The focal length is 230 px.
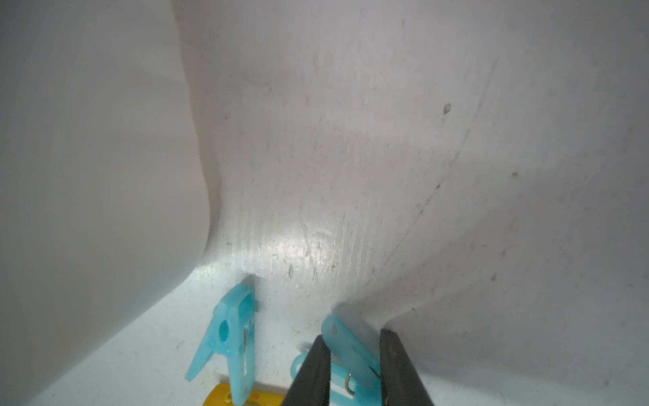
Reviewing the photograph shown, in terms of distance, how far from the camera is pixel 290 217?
0.085 meters

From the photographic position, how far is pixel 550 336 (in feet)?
0.260

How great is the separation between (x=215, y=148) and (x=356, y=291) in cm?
7.2

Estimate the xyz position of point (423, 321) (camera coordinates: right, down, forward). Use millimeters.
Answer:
(35, 40, 86)

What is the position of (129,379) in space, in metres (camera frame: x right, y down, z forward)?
(-0.114, 0.092, 0.129)

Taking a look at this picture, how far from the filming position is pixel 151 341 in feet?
0.385

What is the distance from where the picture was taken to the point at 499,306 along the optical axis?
0.080 metres

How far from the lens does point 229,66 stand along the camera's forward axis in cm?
7.4

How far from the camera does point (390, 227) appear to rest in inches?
3.13

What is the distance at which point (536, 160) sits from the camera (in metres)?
0.067

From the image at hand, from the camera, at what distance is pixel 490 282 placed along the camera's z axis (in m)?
0.078

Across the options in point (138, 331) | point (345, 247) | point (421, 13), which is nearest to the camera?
point (421, 13)

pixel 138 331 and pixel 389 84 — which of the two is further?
pixel 138 331

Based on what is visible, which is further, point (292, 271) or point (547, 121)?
point (292, 271)

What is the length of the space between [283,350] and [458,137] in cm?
10.5

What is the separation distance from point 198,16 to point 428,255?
0.105m

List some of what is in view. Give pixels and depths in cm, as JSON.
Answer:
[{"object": "light blue clothespin", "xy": [231, 330], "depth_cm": 9.1}]

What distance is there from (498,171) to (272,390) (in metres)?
0.129
